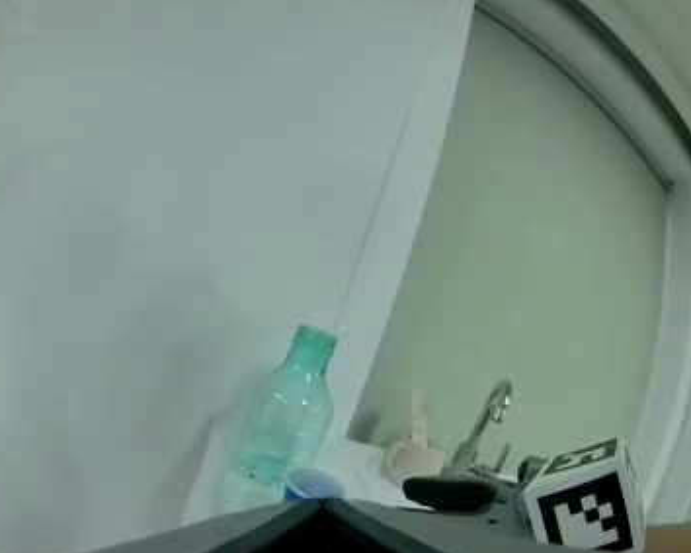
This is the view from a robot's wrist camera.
Are the camera and the spot at (323, 483) more than 120 mm apart?
Answer:
yes
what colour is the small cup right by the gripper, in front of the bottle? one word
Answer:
Blue
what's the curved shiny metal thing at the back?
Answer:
It's a faucet.
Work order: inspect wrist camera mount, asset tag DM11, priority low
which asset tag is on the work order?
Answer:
DM11
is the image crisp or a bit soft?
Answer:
a bit soft
Estimate the distance from the camera to the cup at (313, 487). [millimeters]
Answer:
~272 mm
